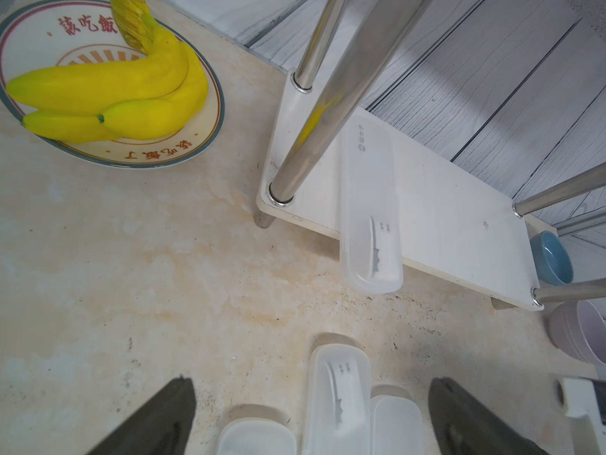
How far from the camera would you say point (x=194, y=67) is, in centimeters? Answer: Somewhere near 28.9 cm.
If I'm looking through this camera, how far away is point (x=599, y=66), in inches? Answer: Estimated at 16.0 in.
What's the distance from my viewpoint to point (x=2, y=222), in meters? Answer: The depth is 0.212 m.
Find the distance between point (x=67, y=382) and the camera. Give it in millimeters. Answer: It's roughly 194 mm from the lens.
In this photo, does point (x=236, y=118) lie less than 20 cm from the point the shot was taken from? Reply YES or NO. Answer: NO
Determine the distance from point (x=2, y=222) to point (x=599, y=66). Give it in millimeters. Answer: roughly 768 mm
